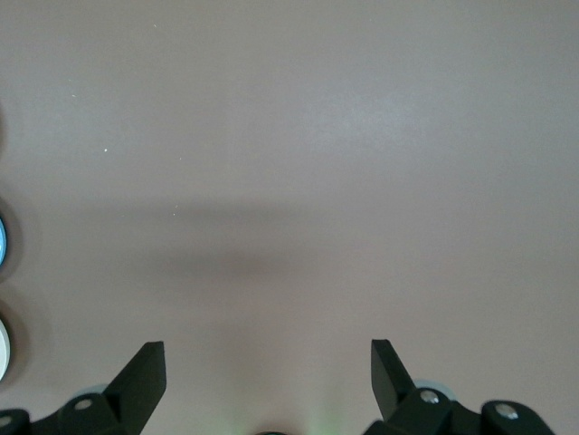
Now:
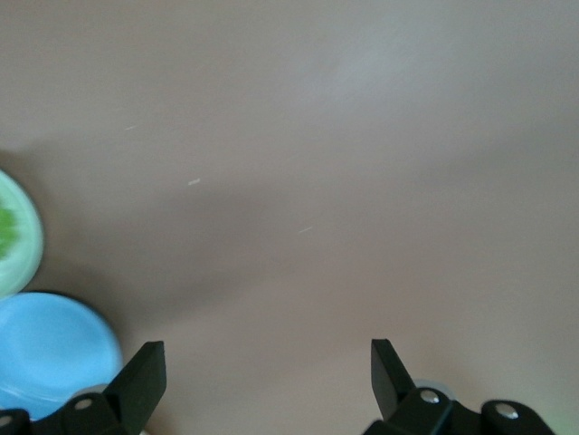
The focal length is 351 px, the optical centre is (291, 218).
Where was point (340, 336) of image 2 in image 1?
[174, 302]
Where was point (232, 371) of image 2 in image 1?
[86, 298]
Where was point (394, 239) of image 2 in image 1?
[234, 244]
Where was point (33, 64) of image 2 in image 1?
[22, 24]
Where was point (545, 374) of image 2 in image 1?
[322, 396]
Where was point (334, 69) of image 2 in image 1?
[226, 105]
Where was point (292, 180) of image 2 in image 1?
[173, 172]
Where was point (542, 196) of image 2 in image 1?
[353, 254]
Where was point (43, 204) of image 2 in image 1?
out of view
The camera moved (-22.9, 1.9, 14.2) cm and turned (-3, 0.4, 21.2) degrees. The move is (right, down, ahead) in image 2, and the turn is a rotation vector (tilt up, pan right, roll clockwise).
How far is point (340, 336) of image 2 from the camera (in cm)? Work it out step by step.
Match in image 1: (174, 302)
Lens distortion: small
Without the rotation = (174, 302) rotated by (3, -0.4, -21.2) degrees = (208, 320)
Shift in x = 208 - 340 = -132 px
Pixels from centre = 208 - 291 = -83 px
Depth = (focal length · move right - pixels from centre · move ahead) / shift = (351 · (-22.9) - (-83) · 14.2) / (-132) = (-8037.9 - (-1178.6)) / (-132) = -6859.3 / (-132) = 52.0 cm
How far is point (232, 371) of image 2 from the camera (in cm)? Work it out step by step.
Match in image 1: (86, 298)
Lens distortion: small
Without the rotation = (86, 298) rotated by (3, -0.4, -21.2) degrees = (125, 348)
Shift in x = 125 - 232 = -107 px
Pixels from centre = 125 - 291 = -166 px
Depth = (focal length · move right - pixels from centre · move ahead) / shift = (351 · (-22.9) - (-166) · 14.2) / (-107) = (-8037.9 - (-2357.2)) / (-107) = -5680.7 / (-107) = 53.1 cm
